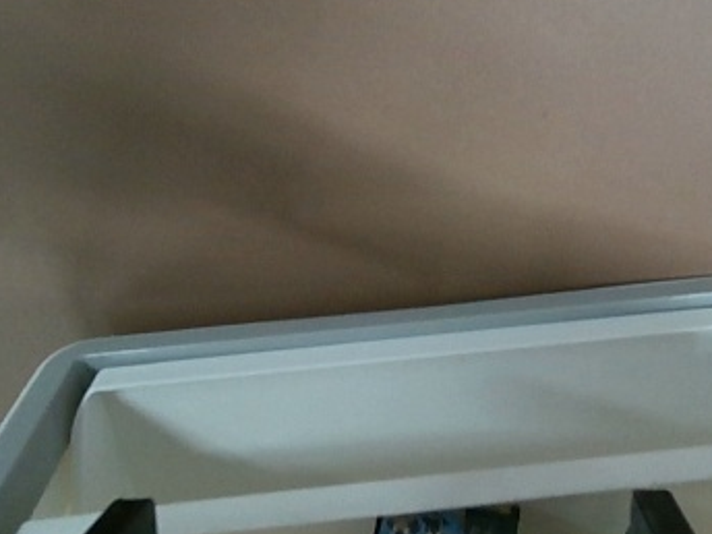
### Compute the norm of the vector from the drawer at pixel (443,419) to the spot at (226,464). Reply in plain English.
Taking depth into account, the drawer at pixel (443,419) and the spot at (226,464) are 82 mm apart.

### In three-dimensional space, how far apart are the spot at (160,350) and the spot at (191,338)? Reply in plain English.
The distance from the spot at (160,350) to the spot at (191,338) is 12 mm.

### Looking at this photo, what's the depth of the drawer at pixel (443,419)? Reply in plain English.
The depth of the drawer at pixel (443,419) is 291 mm.

### Depth reading at the spot at (17,116)? Reply in plain English.
The distance between the lens and the spot at (17,116) is 272 mm.

### Tell me which of the spot at (226,464) and the spot at (294,1) is more distant from the lens. Reply in plain English.
Measured from the camera, the farther of the spot at (226,464) and the spot at (294,1) is the spot at (226,464).

